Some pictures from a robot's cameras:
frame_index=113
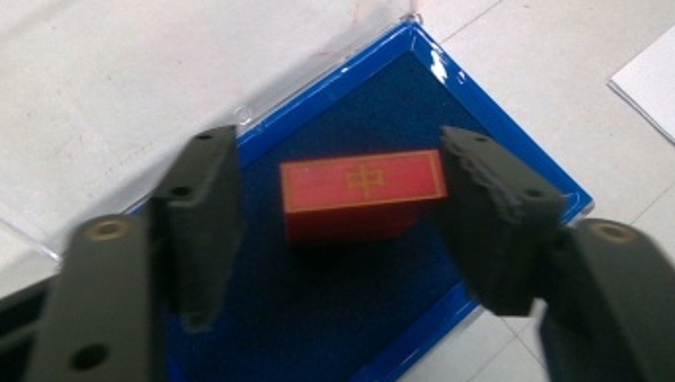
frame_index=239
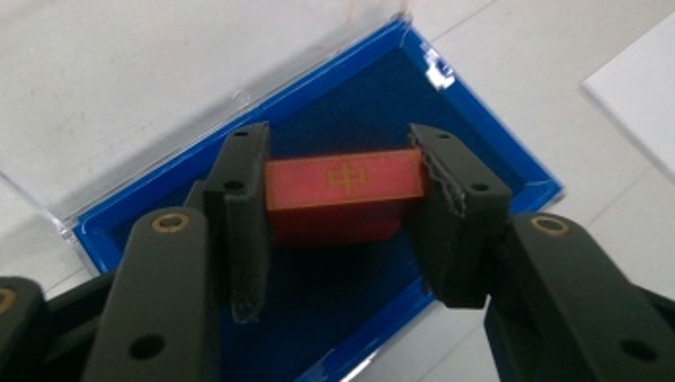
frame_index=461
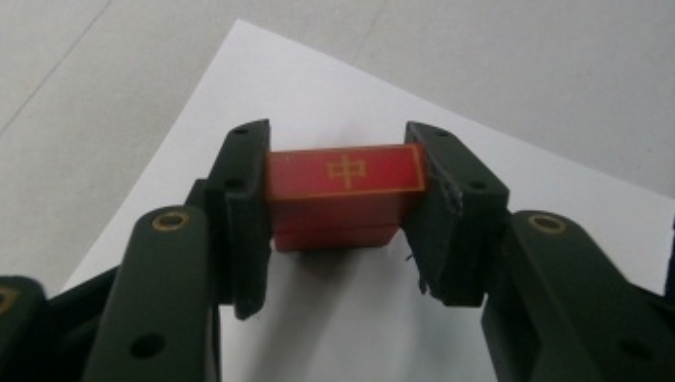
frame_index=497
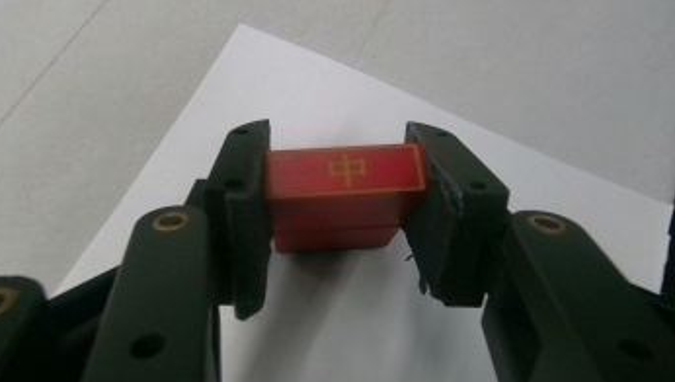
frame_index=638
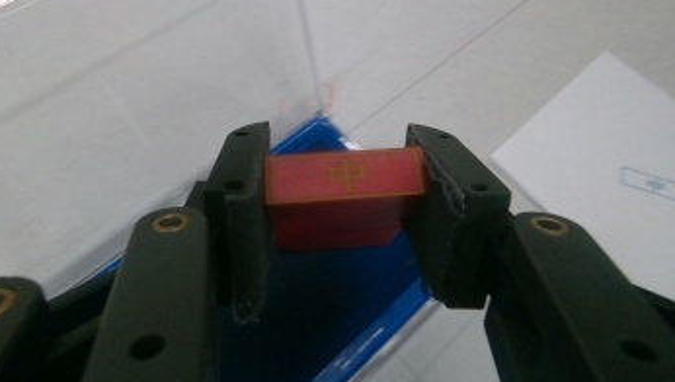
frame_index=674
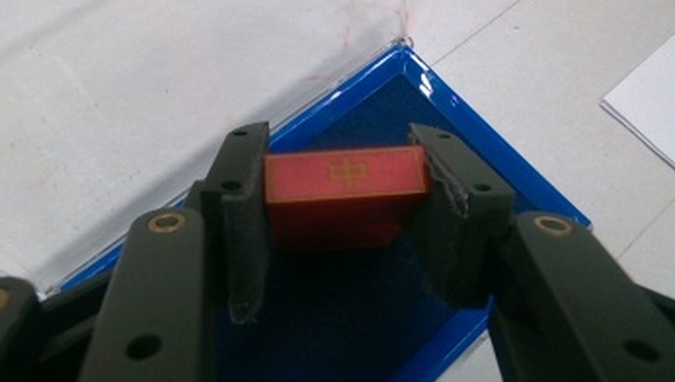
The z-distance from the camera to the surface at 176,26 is 6.2 inches.
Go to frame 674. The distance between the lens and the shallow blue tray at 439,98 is 5.5 inches.
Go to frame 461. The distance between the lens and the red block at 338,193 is 3.0 inches.
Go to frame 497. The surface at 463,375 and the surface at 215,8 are 5.6 inches apart.
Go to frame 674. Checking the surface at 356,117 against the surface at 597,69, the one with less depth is the surface at 356,117.
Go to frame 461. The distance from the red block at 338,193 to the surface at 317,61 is 3.3 inches.
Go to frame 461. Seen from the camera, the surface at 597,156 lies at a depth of 5.4 inches.
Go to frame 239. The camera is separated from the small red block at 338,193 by 3.1 inches.
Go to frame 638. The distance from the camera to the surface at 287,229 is 3.5 inches.
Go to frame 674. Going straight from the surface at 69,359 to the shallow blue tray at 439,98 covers 4.8 inches.
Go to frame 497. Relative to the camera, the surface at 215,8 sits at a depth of 5.9 inches.
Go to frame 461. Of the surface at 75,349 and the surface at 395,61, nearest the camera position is the surface at 75,349.
